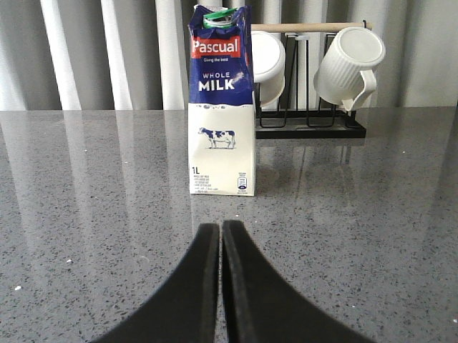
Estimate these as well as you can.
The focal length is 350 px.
The physical width of the cup near (344,80) comes out to 8.5 centimetres.
The distance from the camera to the cup near (344,80) is 52.5 centimetres.
